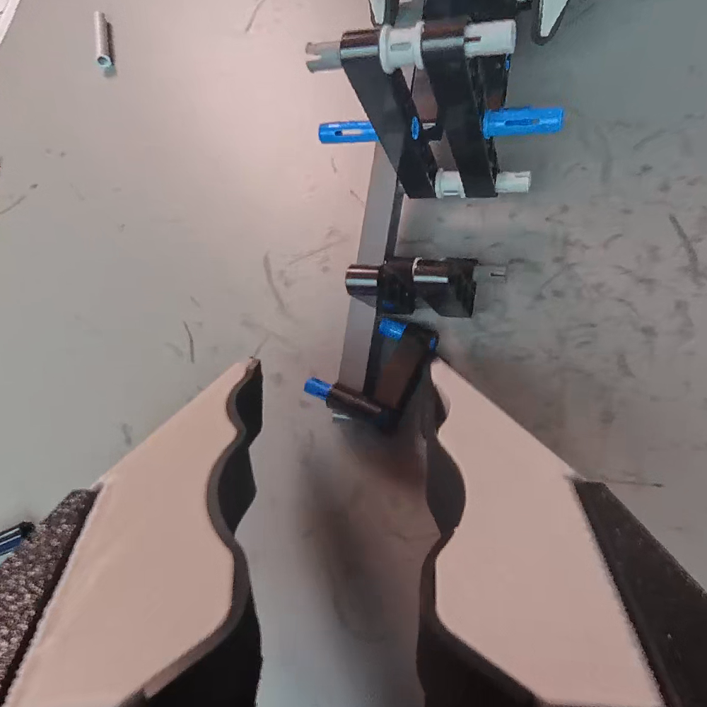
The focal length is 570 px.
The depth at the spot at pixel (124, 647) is 64 millimetres.
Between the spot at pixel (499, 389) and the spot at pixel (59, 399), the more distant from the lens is the spot at pixel (59, 399).
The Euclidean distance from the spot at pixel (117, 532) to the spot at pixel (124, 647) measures 21 millimetres.
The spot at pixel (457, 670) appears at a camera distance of 67 millimetres.
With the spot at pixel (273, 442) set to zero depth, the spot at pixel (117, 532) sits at -81 millimetres.
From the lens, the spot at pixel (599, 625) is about 67 millimetres away.
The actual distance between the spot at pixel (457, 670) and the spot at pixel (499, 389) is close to 90 millimetres.
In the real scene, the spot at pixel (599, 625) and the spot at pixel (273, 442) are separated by 111 millimetres, point to point.
